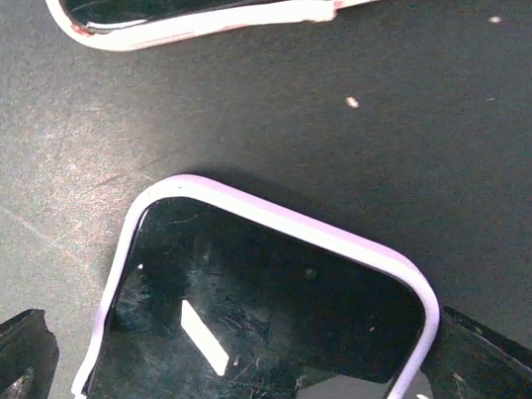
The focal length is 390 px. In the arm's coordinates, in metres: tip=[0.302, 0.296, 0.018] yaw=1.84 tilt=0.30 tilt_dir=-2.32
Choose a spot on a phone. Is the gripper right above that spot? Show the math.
Phone: pixel (250, 315)
Going straight down, the gripper lands at: (237, 325)
Gap right in the image ≈ 0.004 m
Gap up in the image ≈ 0.003 m
Image right, in the arm's axes = (cos(yaw), sin(yaw)) = (cos(1.84), sin(1.84)) = (-0.266, 0.964)
Image up, in the arm's axes = (-sin(yaw), cos(yaw)) = (-0.964, -0.266)
Move = gap right × image right + gap up × image up = 0.004 × (-0.266, 0.964) + 0.003 × (-0.964, -0.266) = (-0.004, 0.003) m
Target = tip + move = (0.302, 0.296) + (-0.004, 0.003) = (0.298, 0.299) m
Length of the move = √((-0.004)² + 0.003²) = 0.005 m
Lined up (within 0.02 m)? 0.005 < 0.02, so yes
